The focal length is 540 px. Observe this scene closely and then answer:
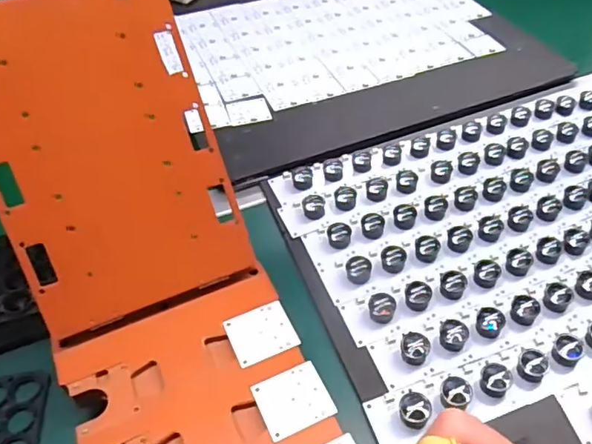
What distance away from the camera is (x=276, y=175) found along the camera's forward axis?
0.582 meters

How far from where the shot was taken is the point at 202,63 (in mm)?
716

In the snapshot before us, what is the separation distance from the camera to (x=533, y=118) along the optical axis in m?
0.623

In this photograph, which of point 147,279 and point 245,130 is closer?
point 147,279

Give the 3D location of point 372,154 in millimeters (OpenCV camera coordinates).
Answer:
(83, -73, 587)

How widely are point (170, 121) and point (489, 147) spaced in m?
0.338

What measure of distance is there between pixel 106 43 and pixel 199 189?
0.124 m

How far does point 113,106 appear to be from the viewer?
1.361 ft

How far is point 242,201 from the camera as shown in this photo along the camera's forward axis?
0.565 meters

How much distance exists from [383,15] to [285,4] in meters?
0.144

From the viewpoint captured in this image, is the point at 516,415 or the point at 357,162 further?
the point at 357,162

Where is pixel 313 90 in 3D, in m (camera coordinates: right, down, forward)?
(0.022, -0.162, 0.673)

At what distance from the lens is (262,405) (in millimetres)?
376

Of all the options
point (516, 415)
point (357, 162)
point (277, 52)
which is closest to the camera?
point (516, 415)

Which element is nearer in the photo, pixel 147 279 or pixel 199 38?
pixel 147 279

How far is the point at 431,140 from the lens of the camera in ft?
1.945

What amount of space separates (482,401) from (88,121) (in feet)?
1.171

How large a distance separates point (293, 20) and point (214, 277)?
49.3 centimetres

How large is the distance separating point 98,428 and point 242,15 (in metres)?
0.617

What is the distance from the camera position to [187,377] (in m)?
0.396

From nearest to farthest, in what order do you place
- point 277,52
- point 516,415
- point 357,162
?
point 516,415
point 357,162
point 277,52

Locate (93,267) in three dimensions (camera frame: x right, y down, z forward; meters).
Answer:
(-0.151, 0.034, 0.412)

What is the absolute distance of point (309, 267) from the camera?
495mm
